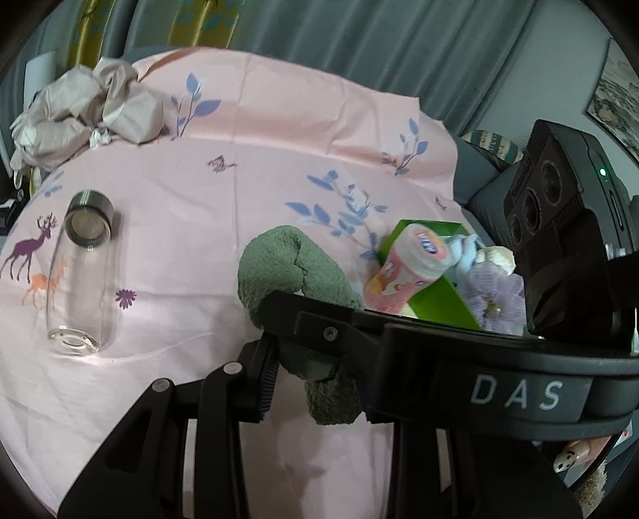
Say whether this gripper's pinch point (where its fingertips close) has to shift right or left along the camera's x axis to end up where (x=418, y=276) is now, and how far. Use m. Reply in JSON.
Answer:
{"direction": "right", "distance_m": 0.100}

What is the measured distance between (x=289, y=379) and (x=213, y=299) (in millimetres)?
106

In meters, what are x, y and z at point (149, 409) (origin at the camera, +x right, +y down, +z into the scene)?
(-0.052, 0.046, 0.051)

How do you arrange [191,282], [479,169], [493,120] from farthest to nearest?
[493,120], [479,169], [191,282]

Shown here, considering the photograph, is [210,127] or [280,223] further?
[210,127]

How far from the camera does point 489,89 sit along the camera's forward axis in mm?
920

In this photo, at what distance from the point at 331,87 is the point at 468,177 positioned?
638 millimetres

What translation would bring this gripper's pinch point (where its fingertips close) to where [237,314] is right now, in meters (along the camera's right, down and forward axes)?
(-0.079, 0.017, 0.094)

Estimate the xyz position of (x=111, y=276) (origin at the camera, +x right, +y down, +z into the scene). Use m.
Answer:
(-0.219, 0.016, 0.187)

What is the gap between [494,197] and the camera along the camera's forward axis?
2.454 ft

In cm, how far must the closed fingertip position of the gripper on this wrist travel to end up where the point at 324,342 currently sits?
5.4

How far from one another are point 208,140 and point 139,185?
211 mm

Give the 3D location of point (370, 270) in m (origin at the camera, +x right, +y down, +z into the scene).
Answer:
(0.070, 0.012, 0.337)

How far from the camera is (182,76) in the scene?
35.2cm

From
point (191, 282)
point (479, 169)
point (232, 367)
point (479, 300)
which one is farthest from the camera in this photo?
point (479, 169)

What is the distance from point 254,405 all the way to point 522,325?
12.75 inches

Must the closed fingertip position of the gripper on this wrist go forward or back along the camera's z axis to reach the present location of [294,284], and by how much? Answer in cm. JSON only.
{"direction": "back", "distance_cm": 2.3}

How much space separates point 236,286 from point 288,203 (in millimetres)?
178

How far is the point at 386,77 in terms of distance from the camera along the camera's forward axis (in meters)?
0.845

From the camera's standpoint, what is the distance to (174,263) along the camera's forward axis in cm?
23.3

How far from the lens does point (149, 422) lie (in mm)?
49

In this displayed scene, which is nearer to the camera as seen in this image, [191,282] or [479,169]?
[191,282]

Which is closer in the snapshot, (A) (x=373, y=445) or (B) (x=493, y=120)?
(A) (x=373, y=445)

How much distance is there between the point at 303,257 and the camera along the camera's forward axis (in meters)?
0.116

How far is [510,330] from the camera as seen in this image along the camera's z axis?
0.236 metres

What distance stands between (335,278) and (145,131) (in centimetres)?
47.0

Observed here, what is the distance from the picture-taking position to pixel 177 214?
276 millimetres
